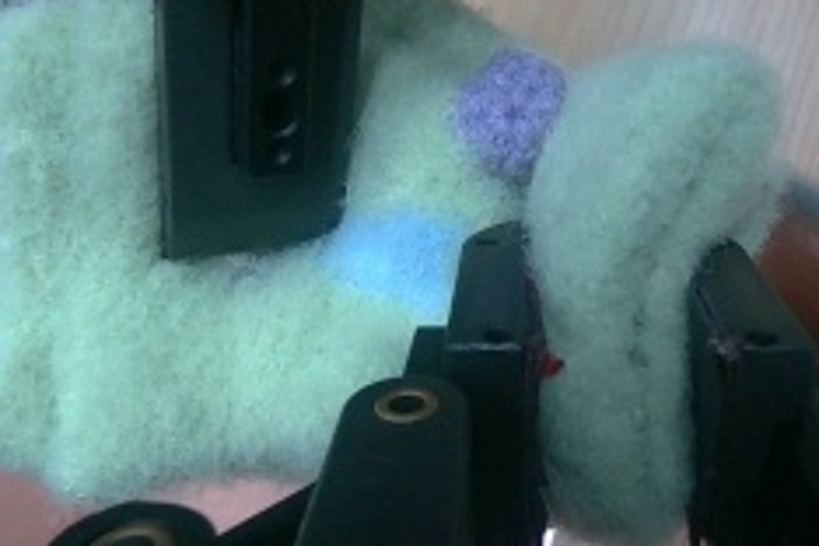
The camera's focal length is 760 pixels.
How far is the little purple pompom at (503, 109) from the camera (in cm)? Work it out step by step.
Real size: about 1.2 cm
Endpoints: (462, 90), (548, 130)
Size in pixels = sqrt((548 - 462)^2 + (130 - 90)^2) = 95 px
Distance = focal length * real size / size in pixels = 760 * 1.2 / 95 = 9.6 cm
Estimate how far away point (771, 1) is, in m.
0.264
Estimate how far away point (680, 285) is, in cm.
8.3
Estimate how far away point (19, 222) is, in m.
0.100
